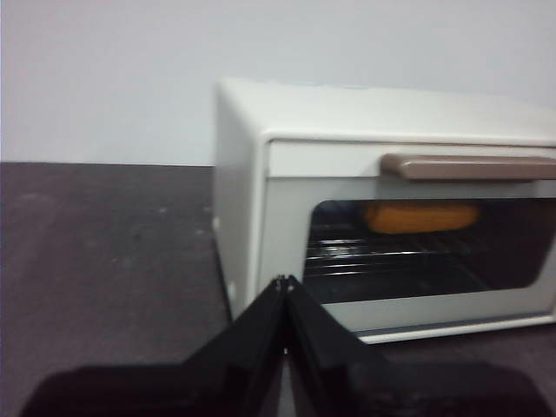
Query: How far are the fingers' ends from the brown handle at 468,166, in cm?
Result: Roughly 17.1 centimeters.
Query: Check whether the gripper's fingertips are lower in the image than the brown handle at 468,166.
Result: Yes.
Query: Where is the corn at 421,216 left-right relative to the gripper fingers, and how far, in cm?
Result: Right 12.9 centimeters.
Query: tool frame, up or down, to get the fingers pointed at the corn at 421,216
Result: Down.
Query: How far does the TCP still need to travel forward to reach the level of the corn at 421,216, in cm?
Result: Roughly 24.3 centimeters.
